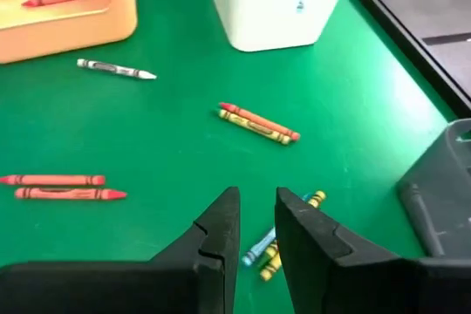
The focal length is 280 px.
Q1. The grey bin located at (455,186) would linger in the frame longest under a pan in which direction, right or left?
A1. Right.

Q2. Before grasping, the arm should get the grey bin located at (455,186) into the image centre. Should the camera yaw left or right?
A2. Right.

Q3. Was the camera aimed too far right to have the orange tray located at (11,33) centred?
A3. Yes.

